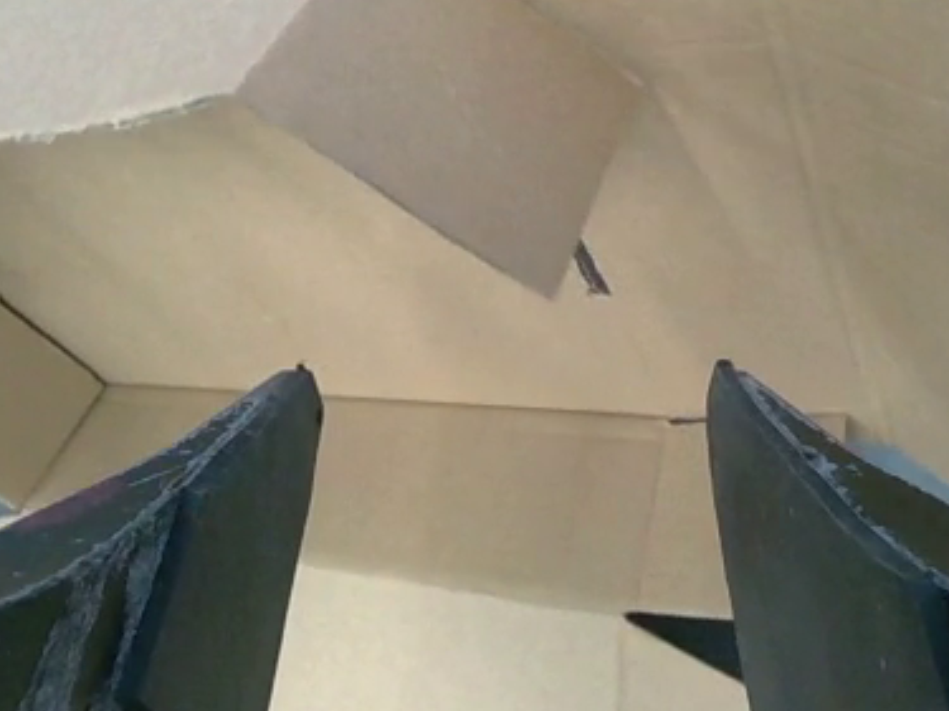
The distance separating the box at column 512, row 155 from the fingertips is 43 millimetres.
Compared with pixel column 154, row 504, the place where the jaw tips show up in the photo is higher.
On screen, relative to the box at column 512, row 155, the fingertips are lower.
